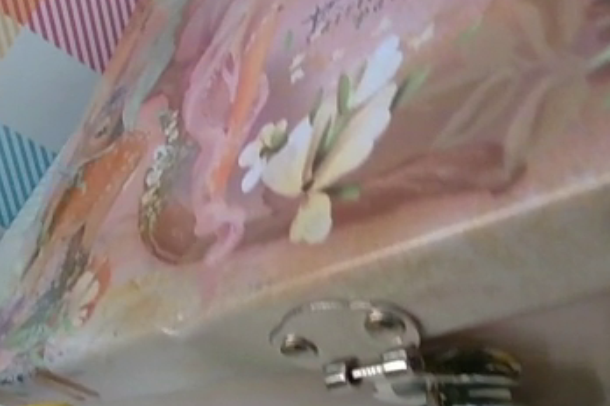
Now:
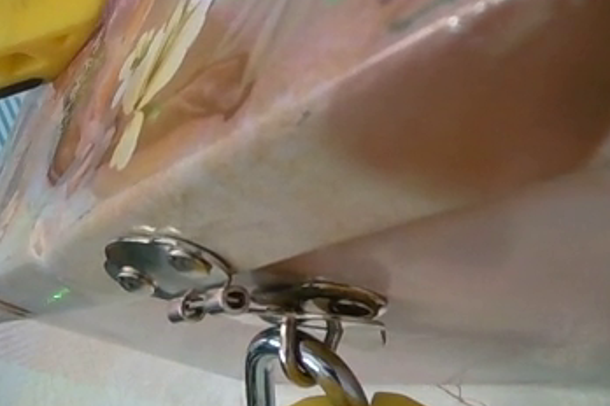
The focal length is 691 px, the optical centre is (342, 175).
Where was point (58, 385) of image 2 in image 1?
out of view
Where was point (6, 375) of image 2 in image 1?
out of view
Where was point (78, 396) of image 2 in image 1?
out of view
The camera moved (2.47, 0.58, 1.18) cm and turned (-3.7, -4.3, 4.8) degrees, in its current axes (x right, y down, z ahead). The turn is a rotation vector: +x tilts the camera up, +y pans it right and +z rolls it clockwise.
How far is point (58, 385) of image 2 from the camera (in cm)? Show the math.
Match in image 1: out of view, so can't triangulate
Estimated depth ≈ 35.2 cm
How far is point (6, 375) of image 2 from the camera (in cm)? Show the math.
Match in image 1: out of view, so can't triangulate
Estimated depth ≈ 45.6 cm
